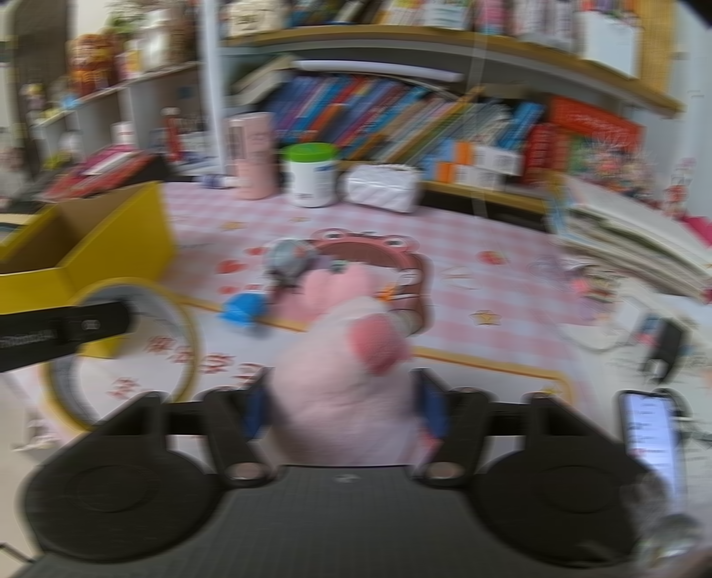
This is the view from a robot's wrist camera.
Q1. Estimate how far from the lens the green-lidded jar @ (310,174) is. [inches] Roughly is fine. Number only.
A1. 21

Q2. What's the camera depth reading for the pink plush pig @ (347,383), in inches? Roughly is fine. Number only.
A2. 4

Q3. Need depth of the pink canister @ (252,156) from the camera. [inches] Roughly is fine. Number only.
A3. 22

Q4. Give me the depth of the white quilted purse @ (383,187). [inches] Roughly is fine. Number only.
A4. 21

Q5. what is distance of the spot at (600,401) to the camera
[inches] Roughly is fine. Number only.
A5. 10

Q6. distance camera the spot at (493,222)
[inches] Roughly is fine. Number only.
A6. 22

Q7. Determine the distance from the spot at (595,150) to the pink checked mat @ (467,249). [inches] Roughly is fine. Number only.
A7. 14

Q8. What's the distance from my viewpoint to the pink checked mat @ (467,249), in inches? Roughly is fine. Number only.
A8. 19

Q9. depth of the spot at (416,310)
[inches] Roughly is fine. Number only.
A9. 15

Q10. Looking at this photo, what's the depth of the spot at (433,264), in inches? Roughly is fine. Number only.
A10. 17

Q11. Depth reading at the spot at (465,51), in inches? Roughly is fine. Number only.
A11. 20

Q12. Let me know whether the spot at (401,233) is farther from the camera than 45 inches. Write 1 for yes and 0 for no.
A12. 0

